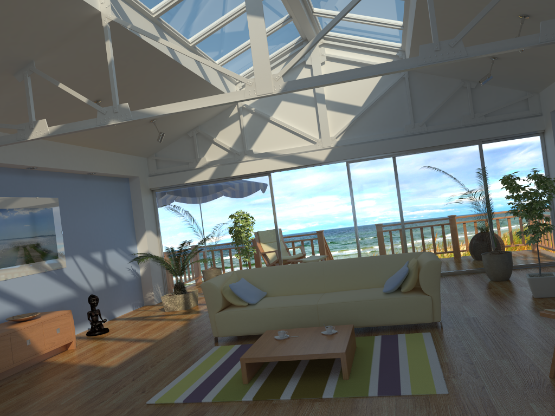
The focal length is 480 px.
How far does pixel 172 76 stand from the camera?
6.12 m

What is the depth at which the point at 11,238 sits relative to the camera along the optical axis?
5.54 metres

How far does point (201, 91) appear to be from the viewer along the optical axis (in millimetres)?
7024

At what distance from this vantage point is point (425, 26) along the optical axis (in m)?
5.55

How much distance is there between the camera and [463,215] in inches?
290

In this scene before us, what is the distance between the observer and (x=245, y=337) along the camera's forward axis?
16.8 feet

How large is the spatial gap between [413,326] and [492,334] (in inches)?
30.8

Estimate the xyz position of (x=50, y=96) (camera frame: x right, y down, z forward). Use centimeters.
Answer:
(-244, -120, 517)

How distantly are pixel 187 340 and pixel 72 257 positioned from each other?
2330 millimetres

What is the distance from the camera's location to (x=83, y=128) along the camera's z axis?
171 inches

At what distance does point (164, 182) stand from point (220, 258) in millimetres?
1643

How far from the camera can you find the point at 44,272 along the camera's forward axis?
600 centimetres

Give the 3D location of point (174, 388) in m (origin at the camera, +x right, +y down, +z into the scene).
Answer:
(-0.80, 1.40, 3.73)

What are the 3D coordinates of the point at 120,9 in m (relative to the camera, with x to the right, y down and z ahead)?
(-1.52, -1.92, 4.65)

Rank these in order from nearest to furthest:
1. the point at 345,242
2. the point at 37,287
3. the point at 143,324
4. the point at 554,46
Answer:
1. the point at 554,46
2. the point at 37,287
3. the point at 143,324
4. the point at 345,242

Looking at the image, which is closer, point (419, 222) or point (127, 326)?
point (127, 326)

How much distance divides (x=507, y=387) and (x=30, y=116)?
4471mm

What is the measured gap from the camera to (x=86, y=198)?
7.02m

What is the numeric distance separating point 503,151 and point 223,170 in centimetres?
444

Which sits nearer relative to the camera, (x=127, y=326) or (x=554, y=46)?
(x=554, y=46)

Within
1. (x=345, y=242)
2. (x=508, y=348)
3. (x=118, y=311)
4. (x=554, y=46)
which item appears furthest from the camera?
(x=345, y=242)

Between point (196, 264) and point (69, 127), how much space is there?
4427 millimetres
